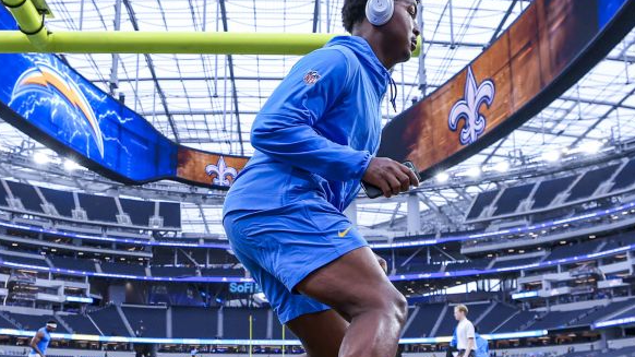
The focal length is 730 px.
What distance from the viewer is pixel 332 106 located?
8.20 ft

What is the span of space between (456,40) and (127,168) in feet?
69.0

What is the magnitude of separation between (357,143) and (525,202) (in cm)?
6178

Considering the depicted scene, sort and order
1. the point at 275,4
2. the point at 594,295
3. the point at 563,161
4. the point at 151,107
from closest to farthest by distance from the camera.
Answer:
the point at 275,4
the point at 151,107
the point at 563,161
the point at 594,295

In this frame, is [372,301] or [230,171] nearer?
[372,301]

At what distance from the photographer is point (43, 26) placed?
7258 mm

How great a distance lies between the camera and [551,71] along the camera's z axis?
8317mm

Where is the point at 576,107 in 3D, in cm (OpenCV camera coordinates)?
(1381, -375, 3866)

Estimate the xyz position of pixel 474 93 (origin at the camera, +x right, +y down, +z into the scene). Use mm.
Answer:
(2241, -1209, 10403)

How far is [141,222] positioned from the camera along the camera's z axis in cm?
6648

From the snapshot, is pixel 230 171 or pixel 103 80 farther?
pixel 103 80

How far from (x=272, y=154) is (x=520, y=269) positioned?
60032 millimetres

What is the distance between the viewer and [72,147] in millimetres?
10413

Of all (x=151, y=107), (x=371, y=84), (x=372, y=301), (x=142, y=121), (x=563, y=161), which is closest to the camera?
(x=372, y=301)

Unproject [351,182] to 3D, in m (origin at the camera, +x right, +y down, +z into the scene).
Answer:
(0.13, 0.02, 2.62)

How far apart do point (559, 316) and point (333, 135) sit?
58004 mm

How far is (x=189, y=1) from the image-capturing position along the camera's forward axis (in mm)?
26751

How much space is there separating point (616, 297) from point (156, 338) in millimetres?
37680

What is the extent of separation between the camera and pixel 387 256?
6558 centimetres

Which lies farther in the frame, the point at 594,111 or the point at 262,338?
the point at 262,338

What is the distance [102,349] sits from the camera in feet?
198

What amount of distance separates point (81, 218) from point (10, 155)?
20.6 m

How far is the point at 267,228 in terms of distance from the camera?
7.81ft
